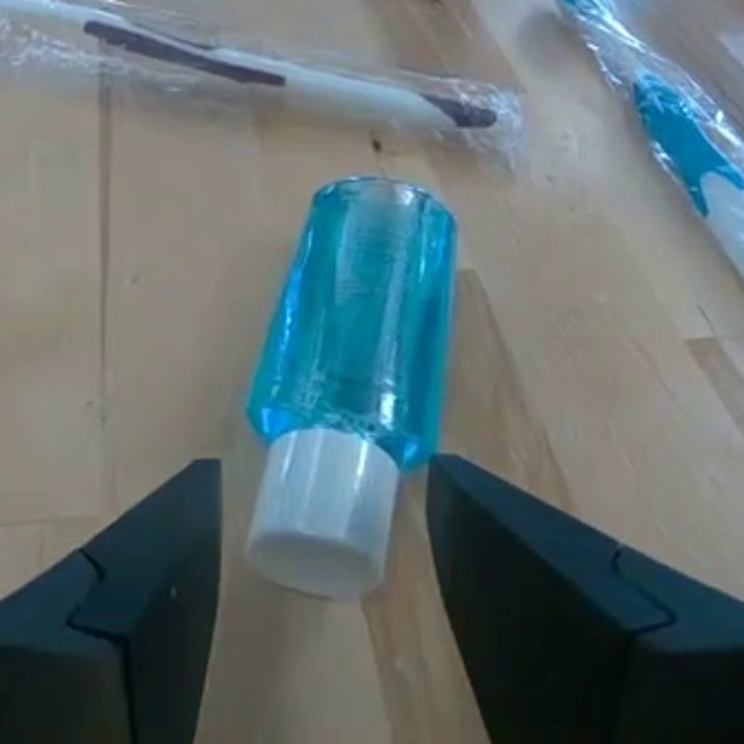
the white cap real width = 0.021 meters
the teal-blue tube real width = 0.034 meters
distance between the teal-blue tube seen at 354,358 and the white cap seen at 318,540 = 0.035 meters
camera range to the white cap = 0.109 meters
the teal-blue tube distance to camera = 0.130 meters
